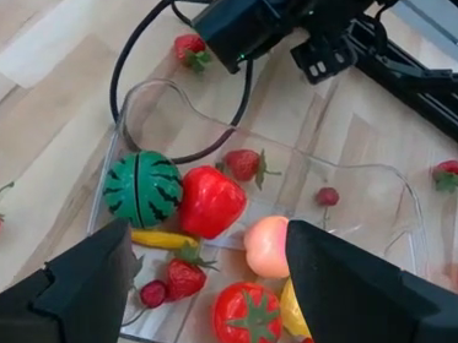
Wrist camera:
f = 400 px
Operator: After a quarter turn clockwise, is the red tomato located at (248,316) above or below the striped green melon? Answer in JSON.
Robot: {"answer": "below"}
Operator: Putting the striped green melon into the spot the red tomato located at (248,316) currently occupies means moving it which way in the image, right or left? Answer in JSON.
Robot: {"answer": "right"}
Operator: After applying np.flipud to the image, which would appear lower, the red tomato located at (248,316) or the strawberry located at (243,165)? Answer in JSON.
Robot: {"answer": "the strawberry"}
